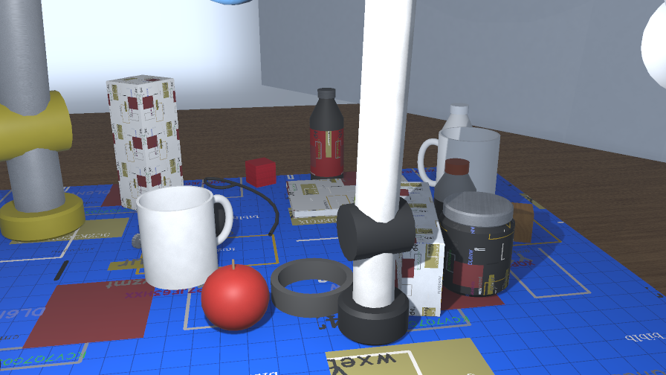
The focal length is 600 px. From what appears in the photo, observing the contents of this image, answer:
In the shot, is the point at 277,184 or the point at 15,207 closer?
the point at 15,207

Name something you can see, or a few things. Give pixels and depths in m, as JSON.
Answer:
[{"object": "jar", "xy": [476, 242], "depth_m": 0.635}, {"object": "box", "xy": [424, 255], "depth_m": 0.602}, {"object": "block", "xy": [260, 172], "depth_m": 1.003}]

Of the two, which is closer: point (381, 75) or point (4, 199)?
point (381, 75)

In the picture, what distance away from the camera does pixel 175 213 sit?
25.59 inches

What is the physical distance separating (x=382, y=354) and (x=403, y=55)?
27.6 centimetres

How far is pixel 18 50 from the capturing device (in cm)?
72.2

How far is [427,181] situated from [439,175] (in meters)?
0.051

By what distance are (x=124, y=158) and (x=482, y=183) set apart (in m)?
0.528

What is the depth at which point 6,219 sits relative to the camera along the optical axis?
795 mm

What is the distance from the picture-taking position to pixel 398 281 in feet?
2.255

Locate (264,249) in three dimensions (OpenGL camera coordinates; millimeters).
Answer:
(-90, -81, -779)

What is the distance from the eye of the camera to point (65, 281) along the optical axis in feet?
2.291

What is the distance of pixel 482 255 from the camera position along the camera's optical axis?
0.639 metres

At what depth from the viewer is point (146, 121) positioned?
852mm

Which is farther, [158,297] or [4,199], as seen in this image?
[4,199]

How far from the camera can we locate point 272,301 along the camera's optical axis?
25.66 inches

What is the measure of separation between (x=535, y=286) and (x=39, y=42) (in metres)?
0.666

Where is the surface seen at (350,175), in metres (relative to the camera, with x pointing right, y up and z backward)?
(0.031, 0.021, -1.066)
